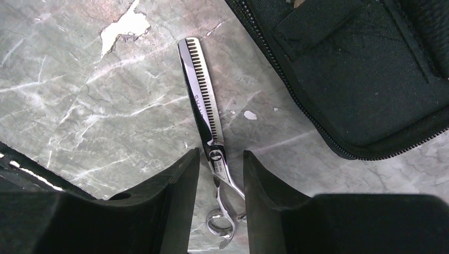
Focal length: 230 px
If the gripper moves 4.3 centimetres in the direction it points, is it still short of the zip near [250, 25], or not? No.
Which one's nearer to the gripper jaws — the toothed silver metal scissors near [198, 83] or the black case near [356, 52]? The toothed silver metal scissors.
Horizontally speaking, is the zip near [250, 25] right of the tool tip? Yes.
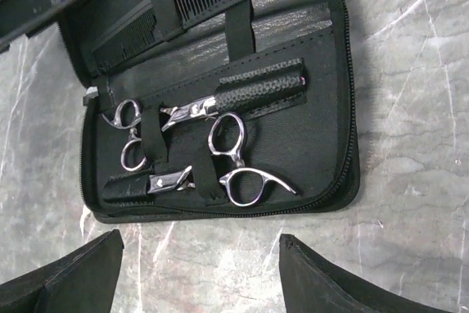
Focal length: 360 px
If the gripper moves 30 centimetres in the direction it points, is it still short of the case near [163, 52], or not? No.
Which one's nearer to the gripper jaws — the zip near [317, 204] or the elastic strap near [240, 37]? The zip.
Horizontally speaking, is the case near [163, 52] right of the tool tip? No.
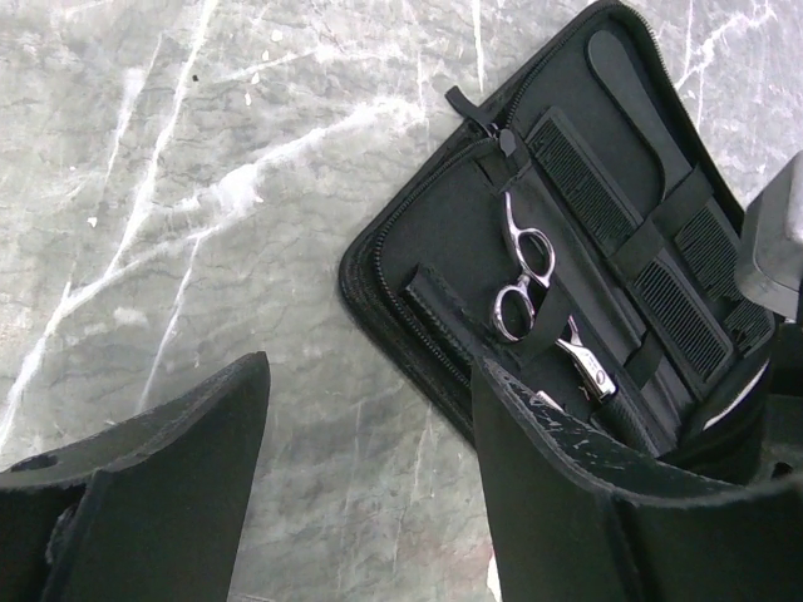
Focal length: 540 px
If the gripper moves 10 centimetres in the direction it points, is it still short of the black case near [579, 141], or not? Yes.
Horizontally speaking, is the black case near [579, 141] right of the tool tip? Yes.
